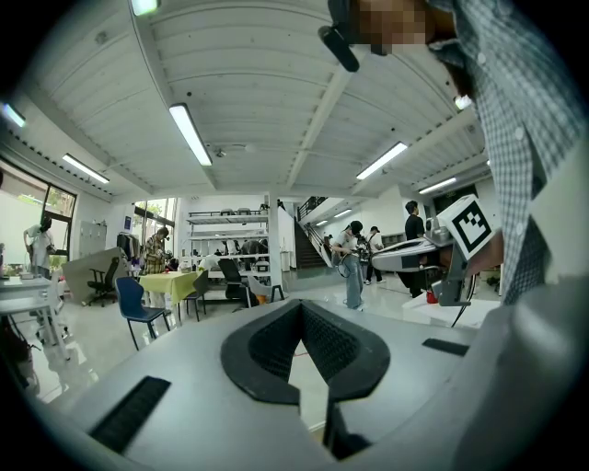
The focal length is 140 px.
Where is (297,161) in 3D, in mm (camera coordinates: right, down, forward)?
(-8, -1426, 2533)

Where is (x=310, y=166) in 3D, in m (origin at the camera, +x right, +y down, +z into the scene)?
(0.285, -1.544, 2.991)

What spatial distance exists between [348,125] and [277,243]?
2.856m

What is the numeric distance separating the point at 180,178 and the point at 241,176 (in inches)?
59.17

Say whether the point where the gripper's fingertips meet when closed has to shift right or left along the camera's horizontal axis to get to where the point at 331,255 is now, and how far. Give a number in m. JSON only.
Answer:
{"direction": "right", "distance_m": 0.520}

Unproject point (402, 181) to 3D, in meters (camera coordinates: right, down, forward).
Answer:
(3.241, -1.634, 3.568)

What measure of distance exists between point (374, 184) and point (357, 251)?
2932 millimetres

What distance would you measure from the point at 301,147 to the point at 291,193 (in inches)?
63.10

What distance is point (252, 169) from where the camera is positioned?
286.6 centimetres

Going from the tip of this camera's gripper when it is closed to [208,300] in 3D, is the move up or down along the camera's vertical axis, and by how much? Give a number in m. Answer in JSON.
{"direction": "down", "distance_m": 1.458}

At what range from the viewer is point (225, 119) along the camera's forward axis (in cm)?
147.3

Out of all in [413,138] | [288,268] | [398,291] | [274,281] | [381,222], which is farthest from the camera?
[288,268]

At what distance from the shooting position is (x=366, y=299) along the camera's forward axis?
2.389 m

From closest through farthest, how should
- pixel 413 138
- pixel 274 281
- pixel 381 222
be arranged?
pixel 413 138, pixel 274 281, pixel 381 222

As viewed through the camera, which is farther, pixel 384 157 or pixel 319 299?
pixel 319 299

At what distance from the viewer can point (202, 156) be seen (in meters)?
1.692

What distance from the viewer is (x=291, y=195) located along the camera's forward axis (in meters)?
3.846

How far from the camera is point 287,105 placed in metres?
1.420

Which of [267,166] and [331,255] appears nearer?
[331,255]

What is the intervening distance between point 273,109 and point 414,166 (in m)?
3.465

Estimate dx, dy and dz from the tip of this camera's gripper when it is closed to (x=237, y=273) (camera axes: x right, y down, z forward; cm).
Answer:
(-105.8, 63.8, 215.3)

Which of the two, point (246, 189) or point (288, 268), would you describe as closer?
point (246, 189)

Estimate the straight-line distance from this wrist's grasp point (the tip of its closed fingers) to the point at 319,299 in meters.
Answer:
2.963

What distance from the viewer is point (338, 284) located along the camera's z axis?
3705 millimetres

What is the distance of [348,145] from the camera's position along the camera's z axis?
225.4 centimetres

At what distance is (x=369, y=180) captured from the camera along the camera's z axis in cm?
342.7

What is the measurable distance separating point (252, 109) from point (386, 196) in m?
4.577
